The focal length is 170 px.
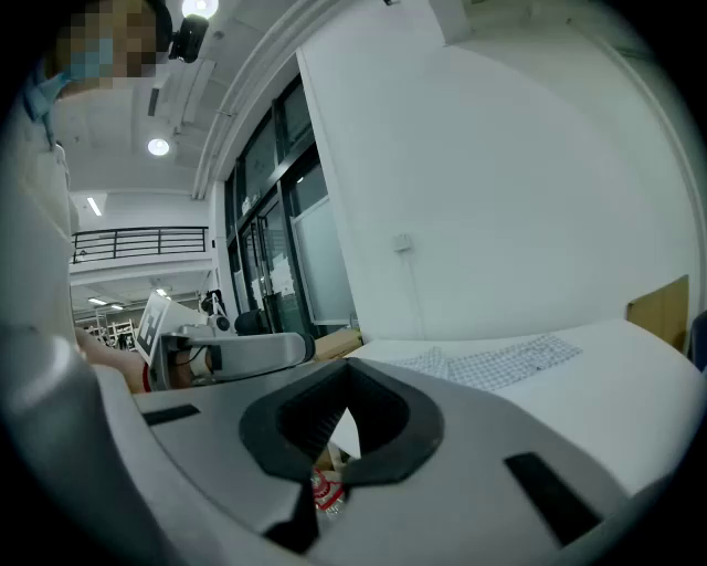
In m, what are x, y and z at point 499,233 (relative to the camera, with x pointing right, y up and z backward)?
(0.631, 0.189, -0.549)

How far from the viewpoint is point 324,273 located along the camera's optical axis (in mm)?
1670

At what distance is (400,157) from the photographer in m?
0.759

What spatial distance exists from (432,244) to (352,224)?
478 millimetres

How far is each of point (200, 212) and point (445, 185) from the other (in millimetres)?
5533

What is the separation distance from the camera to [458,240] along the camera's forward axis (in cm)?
65.9

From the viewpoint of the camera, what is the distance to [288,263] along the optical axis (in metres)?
1.826

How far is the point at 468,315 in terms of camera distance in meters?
0.655

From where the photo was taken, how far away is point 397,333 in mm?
888

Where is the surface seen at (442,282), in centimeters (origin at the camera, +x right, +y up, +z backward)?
(43.5, -1.7, -72.3)

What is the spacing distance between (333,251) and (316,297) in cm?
55.9

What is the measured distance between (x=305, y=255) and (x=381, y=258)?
3.761 ft

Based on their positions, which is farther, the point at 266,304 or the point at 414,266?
the point at 266,304

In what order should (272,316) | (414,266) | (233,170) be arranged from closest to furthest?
(414,266) < (272,316) < (233,170)

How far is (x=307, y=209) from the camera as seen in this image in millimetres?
1710

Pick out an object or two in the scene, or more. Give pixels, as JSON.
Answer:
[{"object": "pants", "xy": [498, 359]}]

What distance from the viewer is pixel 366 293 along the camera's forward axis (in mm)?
963

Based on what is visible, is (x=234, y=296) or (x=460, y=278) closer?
(x=460, y=278)
